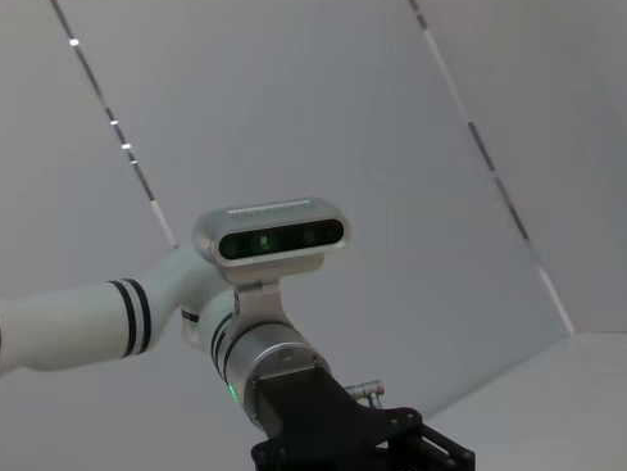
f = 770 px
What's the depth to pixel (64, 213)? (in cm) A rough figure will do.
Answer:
Maybe 88 centimetres.
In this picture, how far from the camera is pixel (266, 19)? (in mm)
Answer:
Its depth is about 946 millimetres.
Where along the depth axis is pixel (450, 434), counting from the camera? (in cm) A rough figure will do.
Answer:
Pixel (450, 434) sits about 86 centimetres away.
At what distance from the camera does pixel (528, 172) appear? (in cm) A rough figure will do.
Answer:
Close to 94 centimetres.
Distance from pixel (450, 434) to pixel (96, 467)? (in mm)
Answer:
roughly 394 millimetres
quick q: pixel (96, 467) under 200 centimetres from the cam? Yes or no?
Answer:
yes
